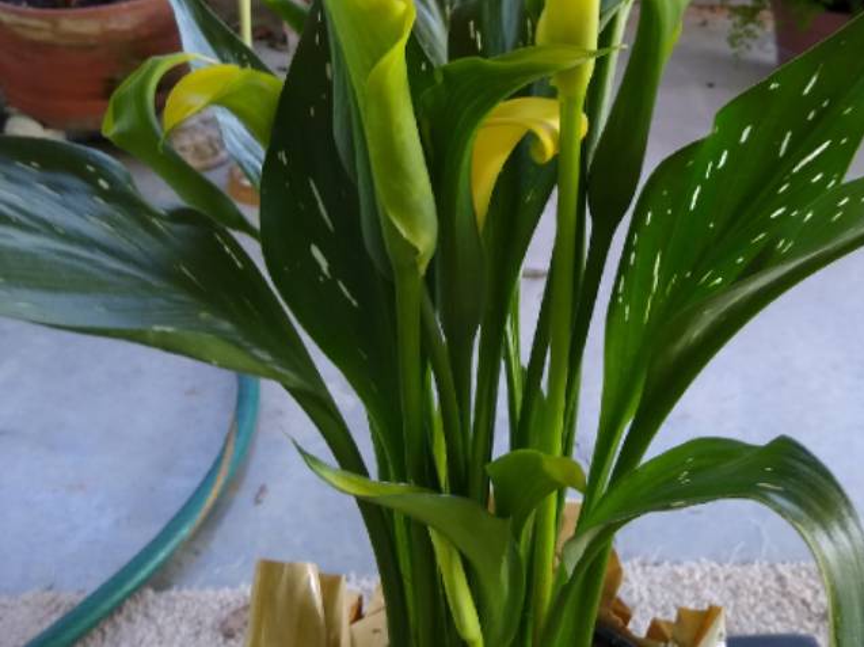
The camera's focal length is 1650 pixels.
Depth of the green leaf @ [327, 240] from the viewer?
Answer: around 918 millimeters
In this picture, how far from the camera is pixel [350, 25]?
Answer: around 806 millimeters
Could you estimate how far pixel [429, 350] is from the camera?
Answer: around 919 millimeters
